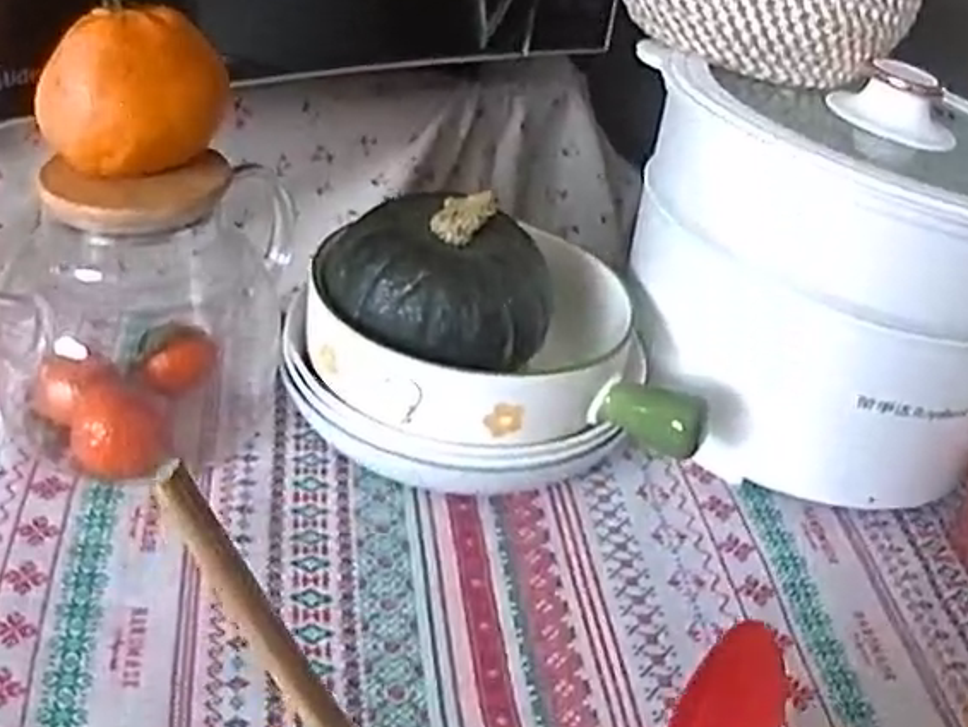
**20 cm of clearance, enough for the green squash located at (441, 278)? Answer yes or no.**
yes

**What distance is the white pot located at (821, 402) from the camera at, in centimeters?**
roughly 47.4 cm

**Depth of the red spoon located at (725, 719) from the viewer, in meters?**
roughly 0.197 m

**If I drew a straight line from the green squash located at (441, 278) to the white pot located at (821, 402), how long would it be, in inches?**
roughly 7.3 in

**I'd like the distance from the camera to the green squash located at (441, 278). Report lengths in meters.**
roughly 0.443 m

